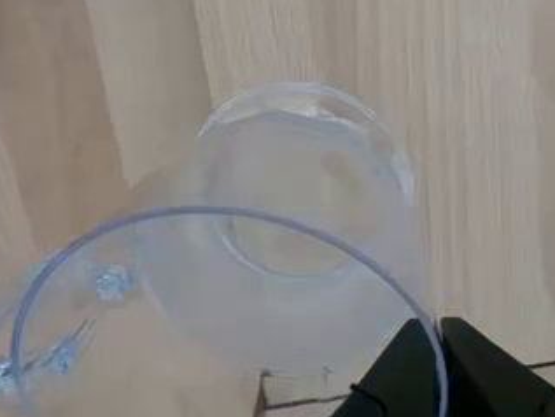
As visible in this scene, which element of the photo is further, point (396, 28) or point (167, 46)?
point (167, 46)

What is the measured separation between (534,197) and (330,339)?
14.5cm

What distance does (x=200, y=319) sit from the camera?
11.9cm

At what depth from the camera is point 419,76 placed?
215 mm

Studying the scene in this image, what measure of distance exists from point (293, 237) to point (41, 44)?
0.637ft

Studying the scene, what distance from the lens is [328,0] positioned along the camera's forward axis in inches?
8.37

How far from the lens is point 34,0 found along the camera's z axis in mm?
266

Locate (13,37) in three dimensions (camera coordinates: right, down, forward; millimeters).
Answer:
(-111, -72, 269)

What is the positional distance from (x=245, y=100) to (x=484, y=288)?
12.4cm

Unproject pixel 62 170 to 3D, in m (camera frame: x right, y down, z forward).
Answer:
(-0.096, -0.016, 0.280)

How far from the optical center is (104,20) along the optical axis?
26.5 cm

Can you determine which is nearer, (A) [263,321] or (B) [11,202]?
(A) [263,321]

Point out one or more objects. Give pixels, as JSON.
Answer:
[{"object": "tiny clear cup", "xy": [270, 277]}]

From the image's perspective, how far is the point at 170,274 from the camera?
118 mm

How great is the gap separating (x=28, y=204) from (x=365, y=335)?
8.54 inches

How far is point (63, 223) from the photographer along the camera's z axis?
0.285 meters

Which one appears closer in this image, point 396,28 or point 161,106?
point 396,28

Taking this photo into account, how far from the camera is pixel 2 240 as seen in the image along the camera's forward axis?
288 millimetres
